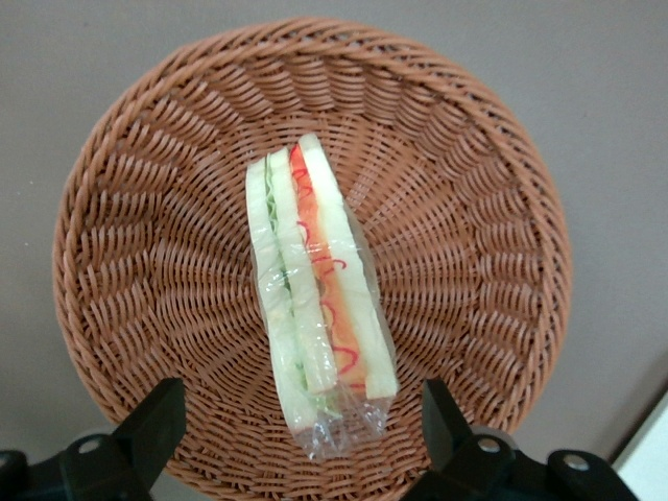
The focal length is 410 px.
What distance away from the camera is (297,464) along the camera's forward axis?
27.5 cm

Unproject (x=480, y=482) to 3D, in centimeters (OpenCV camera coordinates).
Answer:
(3.2, 5.0, 8.9)

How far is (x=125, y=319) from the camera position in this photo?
26.3 centimetres

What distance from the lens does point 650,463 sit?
30.3cm

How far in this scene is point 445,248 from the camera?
260 millimetres

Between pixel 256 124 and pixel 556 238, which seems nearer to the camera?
pixel 556 238

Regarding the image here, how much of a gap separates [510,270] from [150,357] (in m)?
0.239

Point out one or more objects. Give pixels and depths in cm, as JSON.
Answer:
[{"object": "sandwich", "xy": [314, 312], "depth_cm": 16.5}]

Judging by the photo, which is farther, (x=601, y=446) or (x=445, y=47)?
(x=601, y=446)

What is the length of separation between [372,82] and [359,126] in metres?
0.034

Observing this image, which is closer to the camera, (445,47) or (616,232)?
(445,47)

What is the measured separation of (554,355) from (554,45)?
7.41 inches

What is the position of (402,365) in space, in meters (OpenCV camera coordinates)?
(0.045, 0.076, 0.279)

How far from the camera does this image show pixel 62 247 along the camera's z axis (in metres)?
0.230

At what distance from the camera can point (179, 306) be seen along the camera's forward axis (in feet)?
0.915

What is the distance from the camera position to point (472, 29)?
24.8 centimetres

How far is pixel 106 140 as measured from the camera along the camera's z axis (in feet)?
0.696

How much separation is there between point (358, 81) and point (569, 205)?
0.163m
